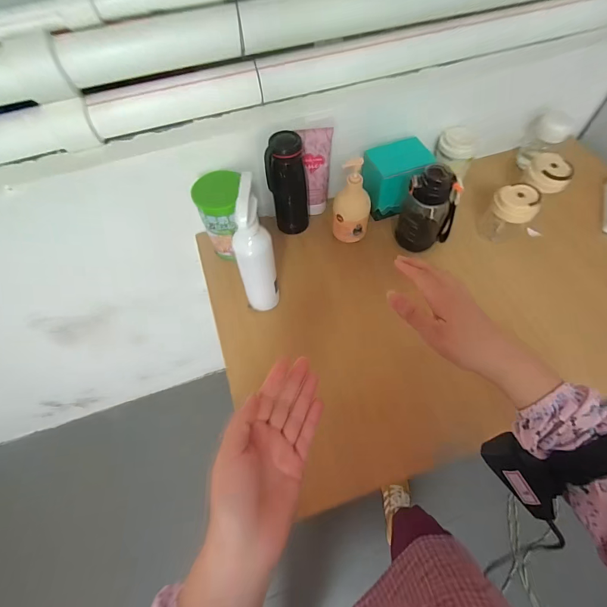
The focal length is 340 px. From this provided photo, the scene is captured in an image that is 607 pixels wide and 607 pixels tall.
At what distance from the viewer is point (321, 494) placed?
1.622 ft

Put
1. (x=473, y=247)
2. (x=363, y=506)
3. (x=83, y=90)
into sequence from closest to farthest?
(x=83, y=90) < (x=473, y=247) < (x=363, y=506)

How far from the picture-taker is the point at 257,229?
1.663 feet

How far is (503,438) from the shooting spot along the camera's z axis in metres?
0.301

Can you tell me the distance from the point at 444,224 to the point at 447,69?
30.3 cm

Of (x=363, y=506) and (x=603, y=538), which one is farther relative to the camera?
(x=363, y=506)

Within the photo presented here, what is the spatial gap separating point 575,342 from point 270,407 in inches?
23.80

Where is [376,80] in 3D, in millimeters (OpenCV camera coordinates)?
(148, -448, 694)

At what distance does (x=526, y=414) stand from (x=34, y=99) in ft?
2.445

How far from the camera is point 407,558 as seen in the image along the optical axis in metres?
0.608

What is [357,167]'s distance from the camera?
1.957 feet

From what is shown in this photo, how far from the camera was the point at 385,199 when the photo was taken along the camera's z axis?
2.343 feet

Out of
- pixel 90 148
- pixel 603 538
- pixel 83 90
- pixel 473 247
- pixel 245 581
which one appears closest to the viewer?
pixel 245 581

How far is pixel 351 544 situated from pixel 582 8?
148.0 cm

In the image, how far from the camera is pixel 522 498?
0.943ft

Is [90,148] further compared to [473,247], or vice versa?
[473,247]

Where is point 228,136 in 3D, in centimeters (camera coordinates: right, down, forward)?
(-13.7, -30.4, 63.2)

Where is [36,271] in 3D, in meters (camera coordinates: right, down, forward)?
(-0.812, -0.094, 1.039)

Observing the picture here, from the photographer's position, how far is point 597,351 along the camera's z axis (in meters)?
0.597

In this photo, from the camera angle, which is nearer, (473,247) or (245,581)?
(245,581)

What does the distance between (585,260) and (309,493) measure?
0.691 meters

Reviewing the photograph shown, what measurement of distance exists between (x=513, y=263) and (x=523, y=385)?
468 mm

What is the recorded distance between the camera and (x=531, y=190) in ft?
2.058
